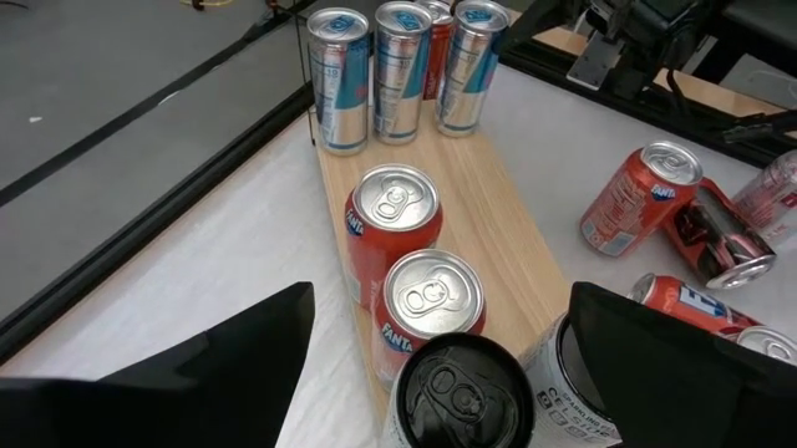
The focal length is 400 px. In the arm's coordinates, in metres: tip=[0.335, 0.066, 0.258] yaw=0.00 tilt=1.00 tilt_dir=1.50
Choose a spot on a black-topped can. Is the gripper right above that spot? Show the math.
Black-topped can: at (461, 406)
Going straight down, the gripper lands at: (411, 372)
Error right in the picture ≈ 0.019 m
Error up in the picture ≈ -0.012 m
Picture right, in the arm's axes = (cos(yaw), sin(yaw)) = (cos(0.00), sin(0.00)) = (1.000, 0.000)
Picture up, in the arm's axes = (-sin(yaw), cos(yaw)) = (0.000, 1.000)
Move = error right · picture right + error up · picture up = 0.019 · (1.000, 0.000) + (-0.012) · (0.000, 1.000) = (0.019, -0.012) m
New position = tip + move = (0.335, 0.066) + (0.019, -0.012) = (0.354, 0.054) m
Length of the move = √(0.019² + (-0.012)²) = 0.022 m
Lined up (within 0.02 m)? 0.022 ≥ 0.02, so no
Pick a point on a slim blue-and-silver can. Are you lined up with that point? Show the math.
Slim blue-and-silver can: at (339, 44)
Going straight down, the gripper lands at: (411, 372)
Error right in the picture ≈ -0.055 m
Error up in the picture ≈ 0.270 m
Picture right, in the arm's axes = (cos(yaw), sin(yaw)) = (cos(0.00), sin(0.00)) = (1.000, 0.000)
Picture up, in the arm's axes = (-sin(yaw), cos(yaw)) = (0.000, 1.000)
Move = error right · picture right + error up · picture up = -0.055 · (1.000, 0.000) + 0.270 · (0.000, 1.000) = (-0.055, 0.270) m
New position = tip + move = (0.335, 0.066) + (-0.055, 0.270) = (0.280, 0.336) m
Length of the move = √((-0.055)² + 0.270²) = 0.276 m
Lined up (within 0.02 m)? 0.276 ≥ 0.02, so no
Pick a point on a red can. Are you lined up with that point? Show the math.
Red can: at (394, 209)
Going straight down, the gripper lands at: (411, 372)
Error right in the picture ≈ -0.006 m
Error up in the picture ≈ 0.107 m
Picture right, in the arm's axes = (cos(yaw), sin(yaw)) = (cos(0.00), sin(0.00)) = (1.000, 0.000)
Picture up, in the arm's axes = (-sin(yaw), cos(yaw)) = (0.000, 1.000)
Move = error right · picture right + error up · picture up = -0.006 · (1.000, 0.000) + 0.107 · (0.000, 1.000) = (-0.006, 0.107) m
New position = tip + move = (0.335, 0.066) + (-0.006, 0.107) = (0.329, 0.173) m
Length of the move = √((-0.006)² + 0.107²) = 0.107 m
Lined up (within 0.02 m)? 0.107 ≥ 0.02, so no
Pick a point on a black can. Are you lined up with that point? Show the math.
Black can: at (729, 255)
Going straight down, the gripper lands at: (411, 372)
Error right in the picture ≈ 0.334 m
Error up in the picture ≈ 0.166 m
Picture right, in the arm's axes = (cos(yaw), sin(yaw)) = (cos(0.00), sin(0.00)) = (1.000, 0.000)
Picture up, in the arm's axes = (-sin(yaw), cos(yaw)) = (0.000, 1.000)
Move = error right · picture right + error up · picture up = 0.334 · (1.000, 0.000) + 0.166 · (0.000, 1.000) = (0.334, 0.166) m
New position = tip + move = (0.335, 0.066) + (0.334, 0.166) = (0.669, 0.232) m
Length of the move = √(0.334² + 0.166²) = 0.373 m
Lined up (within 0.02 m)? 0.373 ≥ 0.02, so no
